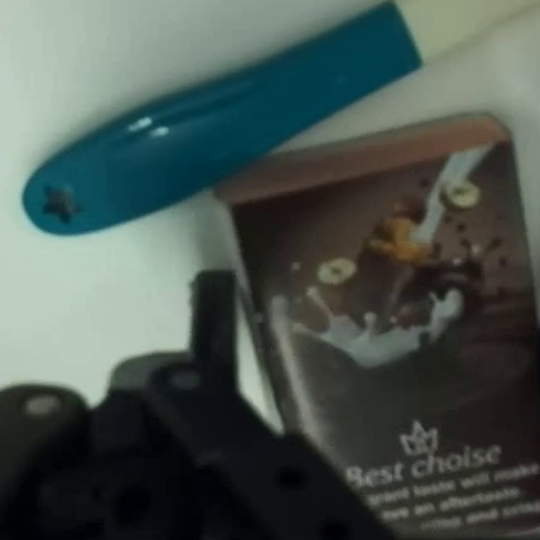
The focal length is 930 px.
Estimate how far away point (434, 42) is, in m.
0.149
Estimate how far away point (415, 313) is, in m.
0.153
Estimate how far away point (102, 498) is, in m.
0.116
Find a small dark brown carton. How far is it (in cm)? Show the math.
Pixel: (377, 218)
Endpoints: (262, 368), (536, 314)
Size in pixels = sqrt((536 - 262)^2 + (368 - 314)^2) = 279 px
Real size ≈ 4.6 cm
Distance = focal length * real size / size in pixels = 930 * 4.6 / 279 = 15.3 cm
